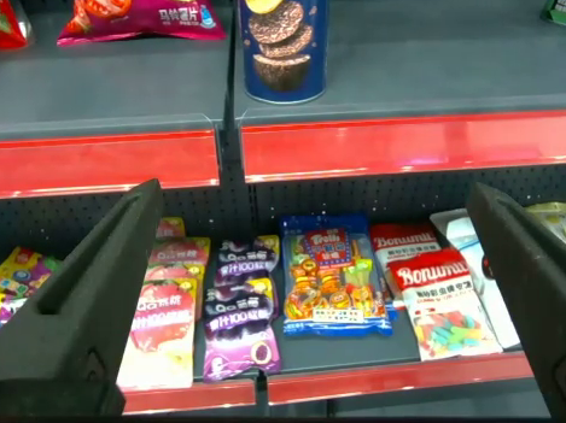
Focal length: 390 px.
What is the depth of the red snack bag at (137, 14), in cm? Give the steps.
Real span ~ 13.8 cm
Endpoints: (74, 17), (213, 11)
Span in the image = sqrt((213 - 74)**2 + (17 - 11)**2) = 139 px
Depth = focal length * real span / span in the image = 390 * 13.8 / 139 = 38.7 cm
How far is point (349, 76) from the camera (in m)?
0.316
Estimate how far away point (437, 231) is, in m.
0.739
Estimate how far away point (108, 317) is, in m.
0.084
